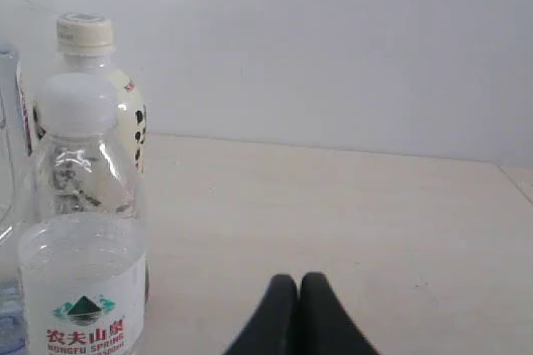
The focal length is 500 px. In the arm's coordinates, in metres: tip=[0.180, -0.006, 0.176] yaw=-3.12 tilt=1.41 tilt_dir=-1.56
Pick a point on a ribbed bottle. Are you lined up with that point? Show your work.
Ribbed bottle: pixel (84, 268)
Spot straight below the gripper: below the image
Error right in the image ≈ -0.096 m
Error up in the image ≈ 0.098 m
Image right, in the arm's axes = (cos(yaw), sin(yaw)) = (cos(-3.12), sin(-3.12)) = (-1.000, -0.022)
Image up, in the arm's axes = (-sin(yaw), cos(yaw)) = (0.022, -1.000)
Move = error right × image right + error up × image up = -0.096 × (-1.000, -0.022) + 0.098 × (0.022, -1.000) = (0.098, -0.096) m
Goal = tip + move = (0.180, -0.006) + (0.098, -0.096) = (0.278, -0.102) m
Distance to move = √(0.098² + (-0.096)²) = 0.137 m
Lined up (within 0.02 m)? 0.137 ≥ 0.02, so no
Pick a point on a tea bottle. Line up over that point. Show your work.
Tea bottle: pixel (130, 116)
Spot straight below the gripper: below the image
Error right in the image ≈ -0.100 m
Error up in the image ≈ 0.193 m
Image right, in the arm's axes = (cos(yaw), sin(yaw)) = (cos(-3.12), sin(-3.12)) = (-1.000, -0.022)
Image up, in the arm's axes = (-sin(yaw), cos(yaw)) = (0.022, -1.000)
Move = error right × image right + error up × image up = -0.100 × (-1.000, -0.022) + 0.193 × (0.022, -1.000) = (0.104, -0.191) m
Goal = tip + move = (0.180, -0.006) + (0.104, -0.191) = (0.284, -0.197) m
Distance to move = √(0.104² + (-0.191)²) = 0.217 m
Lined up to begin with (within 0.02 m)? 0.217 ≥ 0.02, so no
